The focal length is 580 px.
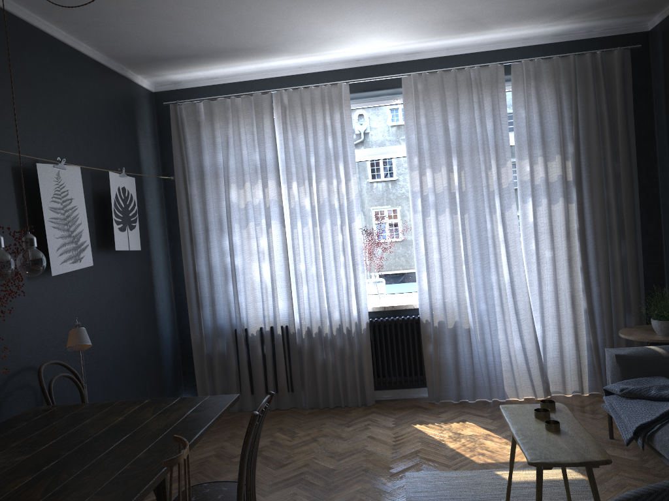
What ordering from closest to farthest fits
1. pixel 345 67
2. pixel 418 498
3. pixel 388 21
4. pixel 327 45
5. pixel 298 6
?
pixel 418 498 < pixel 298 6 < pixel 388 21 < pixel 327 45 < pixel 345 67

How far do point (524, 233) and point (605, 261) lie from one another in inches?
26.5

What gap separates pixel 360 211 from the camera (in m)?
5.33

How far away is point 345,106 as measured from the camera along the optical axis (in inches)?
193

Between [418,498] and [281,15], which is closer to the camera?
[418,498]

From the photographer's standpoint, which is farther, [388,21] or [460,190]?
[460,190]

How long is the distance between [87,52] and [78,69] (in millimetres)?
183

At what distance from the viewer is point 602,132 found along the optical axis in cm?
468

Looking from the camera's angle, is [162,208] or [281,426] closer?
[281,426]

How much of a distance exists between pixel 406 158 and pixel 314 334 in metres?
1.69

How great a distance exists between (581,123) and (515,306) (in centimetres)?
158

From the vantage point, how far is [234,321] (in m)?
5.16

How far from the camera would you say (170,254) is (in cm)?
534

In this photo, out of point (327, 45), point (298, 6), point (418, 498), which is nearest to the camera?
point (418, 498)

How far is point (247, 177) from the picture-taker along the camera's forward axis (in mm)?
5087

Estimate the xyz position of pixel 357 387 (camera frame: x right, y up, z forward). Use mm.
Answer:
(199, -1101, 4974)

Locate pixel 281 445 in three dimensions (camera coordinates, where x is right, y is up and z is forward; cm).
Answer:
(-39, -136, 423)

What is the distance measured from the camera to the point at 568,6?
4.20 meters

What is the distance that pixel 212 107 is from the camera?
5085mm

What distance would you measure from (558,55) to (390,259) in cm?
220

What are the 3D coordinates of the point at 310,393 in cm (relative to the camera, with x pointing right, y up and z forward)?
(-21, -118, 508)

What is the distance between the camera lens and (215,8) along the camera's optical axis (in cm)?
369

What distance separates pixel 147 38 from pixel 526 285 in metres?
3.49
